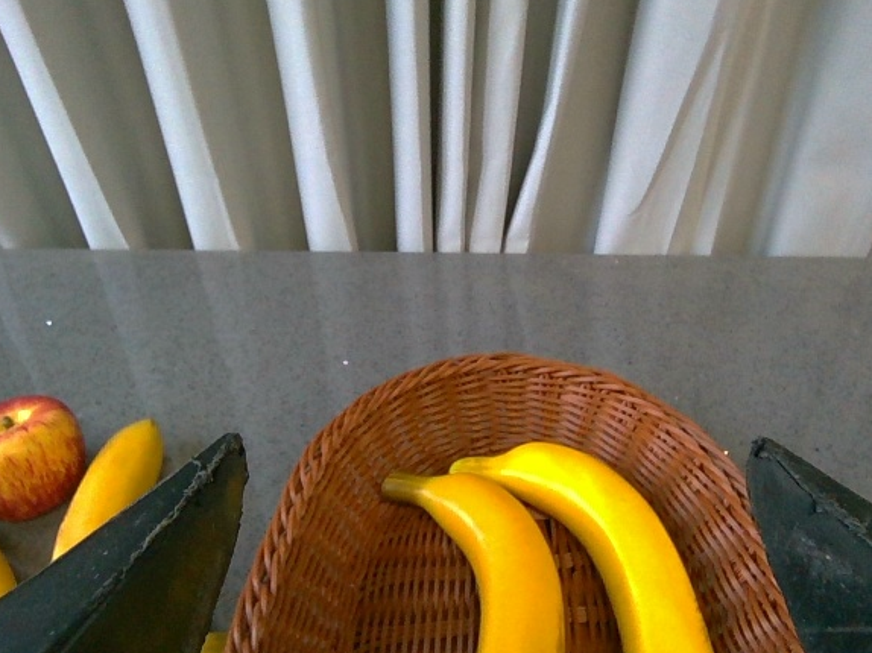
(1) For alignment with the thicker banana at pixel (x=123, y=471), how should the TCP move across and up or down in its own frame? Measure in millimeters. Roughly is fine. Leave out the unit. Count right and up as positive.
Solution: -203, -192
(2) If I wanted my jaws lined up with the red apple at pixel (x=23, y=447), how far would I slide sideways? Measure in millimeters. Roughly is fine. Leave out the unit. Positive means right.
Solution: -261
(3) How far forward, along the gripper's axis, is the thicker banana at pixel (x=123, y=471) from the tips of the jaws? Measure in millimeters. Roughly is fine. Leave out the unit.
Solution: 191
